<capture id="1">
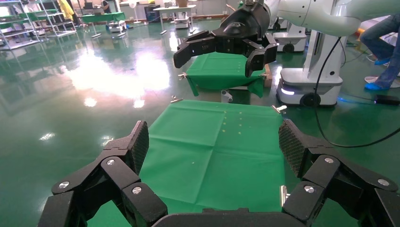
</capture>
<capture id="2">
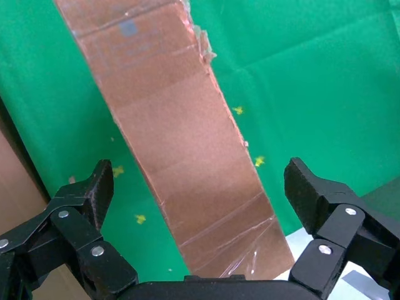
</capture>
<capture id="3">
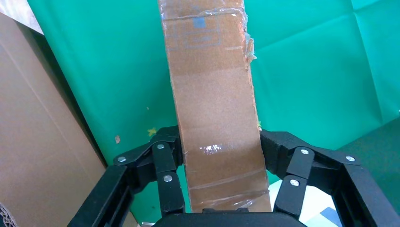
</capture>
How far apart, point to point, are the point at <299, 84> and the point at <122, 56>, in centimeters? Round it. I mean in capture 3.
34
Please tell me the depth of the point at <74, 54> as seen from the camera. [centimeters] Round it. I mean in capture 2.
32
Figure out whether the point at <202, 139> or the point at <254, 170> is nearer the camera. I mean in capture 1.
point at <254, 170>
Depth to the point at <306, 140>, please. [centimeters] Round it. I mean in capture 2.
43
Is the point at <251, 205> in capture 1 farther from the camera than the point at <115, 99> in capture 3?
Yes
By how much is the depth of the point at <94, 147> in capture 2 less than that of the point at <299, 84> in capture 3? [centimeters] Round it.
7
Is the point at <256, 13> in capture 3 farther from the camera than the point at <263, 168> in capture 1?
No
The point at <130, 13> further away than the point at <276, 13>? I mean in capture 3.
No
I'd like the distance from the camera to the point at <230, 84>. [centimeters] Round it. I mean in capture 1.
158
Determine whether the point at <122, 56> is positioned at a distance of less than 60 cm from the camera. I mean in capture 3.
Yes
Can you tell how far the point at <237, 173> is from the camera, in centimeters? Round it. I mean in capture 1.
72
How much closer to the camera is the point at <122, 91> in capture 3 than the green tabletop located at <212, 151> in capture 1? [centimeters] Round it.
46
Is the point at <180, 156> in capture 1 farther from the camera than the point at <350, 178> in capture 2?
Yes
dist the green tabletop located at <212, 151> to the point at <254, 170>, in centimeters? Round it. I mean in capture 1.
17
